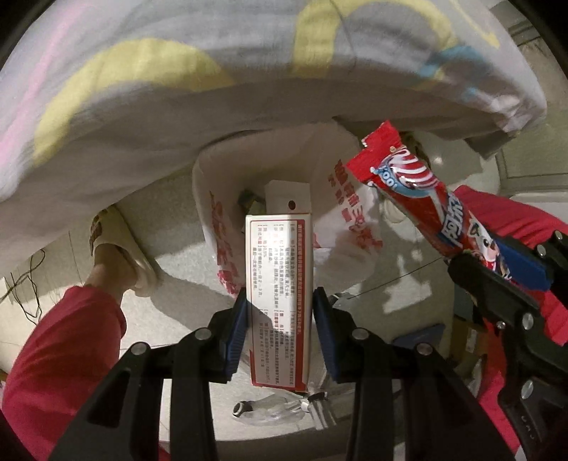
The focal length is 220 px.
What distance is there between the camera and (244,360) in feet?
0.44

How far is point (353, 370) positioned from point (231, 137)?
0.833 ft

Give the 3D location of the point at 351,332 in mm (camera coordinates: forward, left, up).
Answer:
(76, -27, -37)

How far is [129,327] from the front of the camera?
45.1 cm

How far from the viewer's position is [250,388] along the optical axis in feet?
1.72

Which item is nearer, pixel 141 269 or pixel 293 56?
pixel 293 56

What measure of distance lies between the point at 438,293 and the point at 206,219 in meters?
0.73

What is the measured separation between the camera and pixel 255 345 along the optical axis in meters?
0.11

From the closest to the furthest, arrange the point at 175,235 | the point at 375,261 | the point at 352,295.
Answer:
the point at 375,261, the point at 175,235, the point at 352,295

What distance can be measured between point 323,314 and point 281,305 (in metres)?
0.02

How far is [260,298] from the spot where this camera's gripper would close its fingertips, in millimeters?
24

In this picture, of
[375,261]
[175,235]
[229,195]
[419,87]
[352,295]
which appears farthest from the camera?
[352,295]

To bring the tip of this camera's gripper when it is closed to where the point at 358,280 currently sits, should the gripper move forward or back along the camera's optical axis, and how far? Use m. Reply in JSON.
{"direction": "forward", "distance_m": 0.164}

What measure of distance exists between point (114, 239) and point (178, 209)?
167 millimetres

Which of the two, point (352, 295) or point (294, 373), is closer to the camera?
point (294, 373)

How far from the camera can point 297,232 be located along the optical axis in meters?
0.11

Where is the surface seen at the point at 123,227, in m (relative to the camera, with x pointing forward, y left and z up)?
(0.412, 0.372, 0.024)

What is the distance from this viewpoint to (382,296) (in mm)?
542

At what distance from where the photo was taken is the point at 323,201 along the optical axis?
0.43 meters

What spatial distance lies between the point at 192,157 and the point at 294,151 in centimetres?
16.1

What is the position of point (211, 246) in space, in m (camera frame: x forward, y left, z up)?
(0.254, 0.085, -0.010)

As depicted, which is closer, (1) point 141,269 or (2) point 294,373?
(2) point 294,373

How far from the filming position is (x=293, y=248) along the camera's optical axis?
4.25 inches

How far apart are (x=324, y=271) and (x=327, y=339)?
20.7 cm

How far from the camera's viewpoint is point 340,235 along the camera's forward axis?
38.0cm

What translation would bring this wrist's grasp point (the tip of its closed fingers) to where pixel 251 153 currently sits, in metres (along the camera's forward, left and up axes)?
(0.157, 0.043, 0.153)

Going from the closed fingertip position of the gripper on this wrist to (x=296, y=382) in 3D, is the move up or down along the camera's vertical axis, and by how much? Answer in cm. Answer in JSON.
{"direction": "down", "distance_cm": 4.6}
